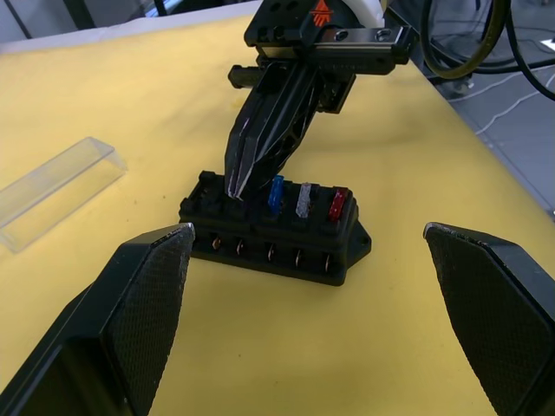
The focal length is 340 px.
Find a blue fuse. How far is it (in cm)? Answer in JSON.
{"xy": [276, 192], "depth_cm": 16.4}
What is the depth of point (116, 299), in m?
0.062
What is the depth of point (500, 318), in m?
0.069
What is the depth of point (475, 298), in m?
0.078
